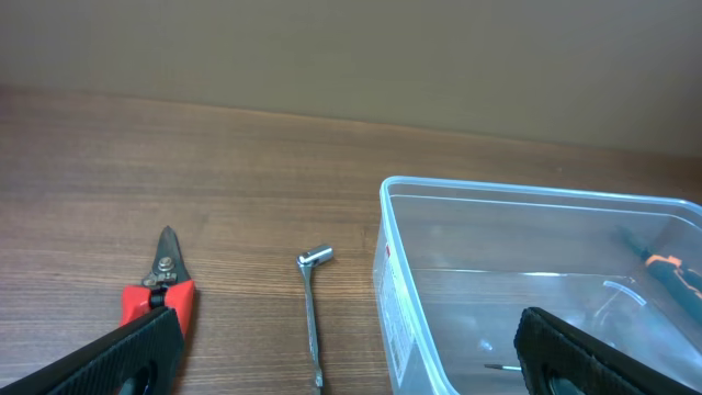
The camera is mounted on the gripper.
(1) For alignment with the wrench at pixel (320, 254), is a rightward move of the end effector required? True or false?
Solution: False
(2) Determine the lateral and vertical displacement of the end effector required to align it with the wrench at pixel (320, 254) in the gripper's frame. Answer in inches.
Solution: Left: 1.1 inches; down: 4.6 inches
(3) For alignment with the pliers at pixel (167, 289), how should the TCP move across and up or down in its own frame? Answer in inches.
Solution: Left: 5.6 inches; down: 4.4 inches
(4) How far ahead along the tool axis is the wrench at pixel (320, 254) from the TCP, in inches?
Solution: 7.9 inches
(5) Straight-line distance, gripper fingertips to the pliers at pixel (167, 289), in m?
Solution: 0.231 metres
